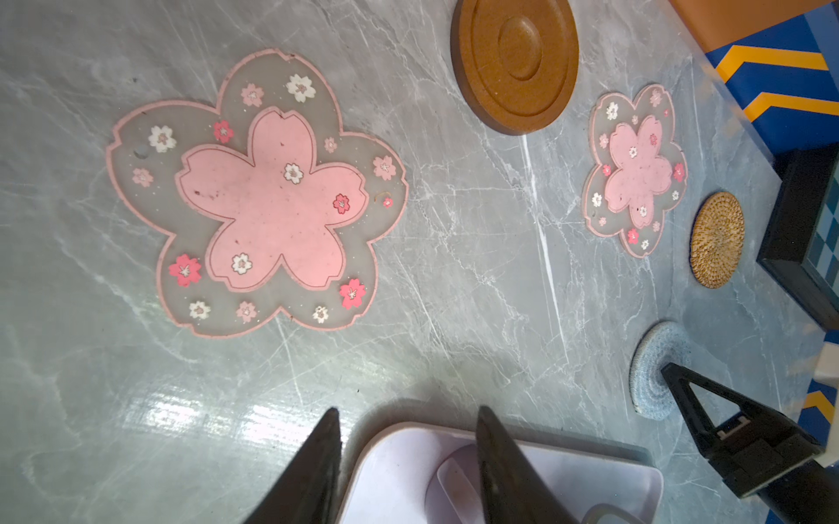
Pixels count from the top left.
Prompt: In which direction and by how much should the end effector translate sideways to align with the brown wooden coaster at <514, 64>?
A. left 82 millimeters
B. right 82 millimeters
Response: B. right 82 millimeters

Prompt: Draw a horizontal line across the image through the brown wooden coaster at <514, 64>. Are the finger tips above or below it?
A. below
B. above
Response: A. below

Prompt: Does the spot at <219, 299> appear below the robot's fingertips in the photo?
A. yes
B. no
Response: B. no

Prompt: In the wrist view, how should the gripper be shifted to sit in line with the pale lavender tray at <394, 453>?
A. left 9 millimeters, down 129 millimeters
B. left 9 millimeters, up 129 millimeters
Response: A. left 9 millimeters, down 129 millimeters

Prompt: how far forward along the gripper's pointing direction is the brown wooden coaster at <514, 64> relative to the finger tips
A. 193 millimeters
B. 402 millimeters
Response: A. 193 millimeters

